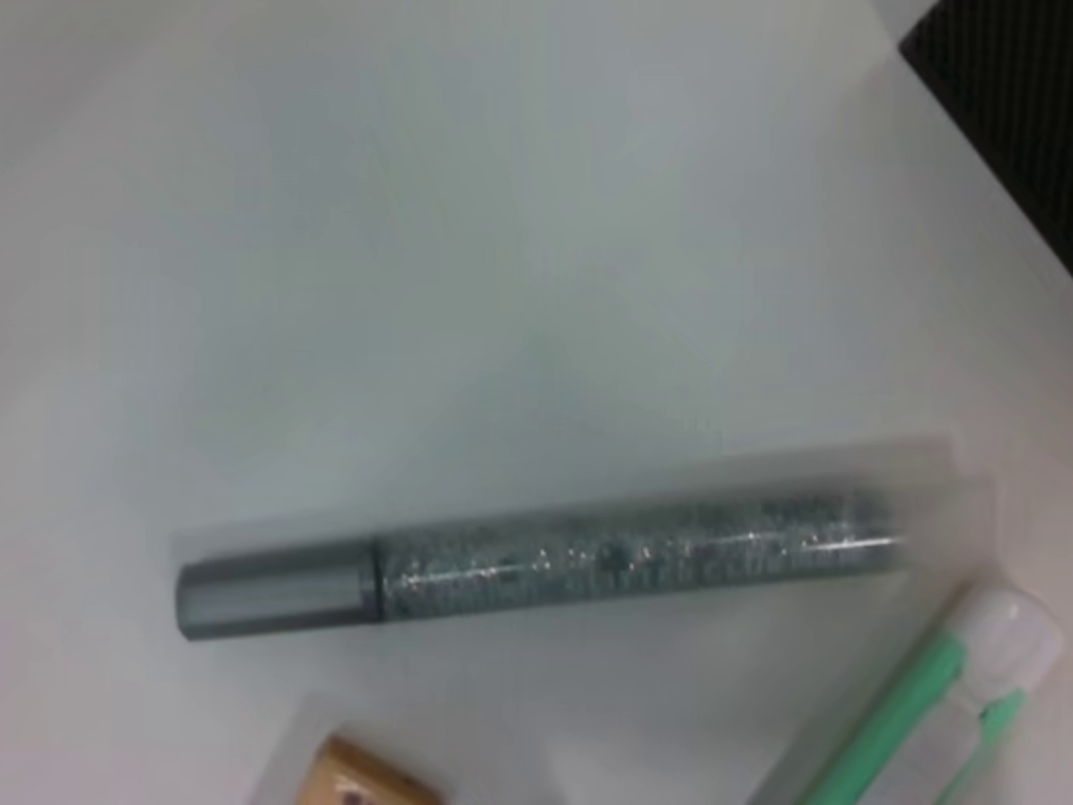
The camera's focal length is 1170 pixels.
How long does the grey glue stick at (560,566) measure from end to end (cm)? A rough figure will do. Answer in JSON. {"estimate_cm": 11}
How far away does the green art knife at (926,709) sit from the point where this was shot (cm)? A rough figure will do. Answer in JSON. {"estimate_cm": 18}
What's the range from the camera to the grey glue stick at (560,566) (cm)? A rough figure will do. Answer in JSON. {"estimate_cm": 19}
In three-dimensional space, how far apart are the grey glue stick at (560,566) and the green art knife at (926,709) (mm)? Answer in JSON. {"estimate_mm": 60}
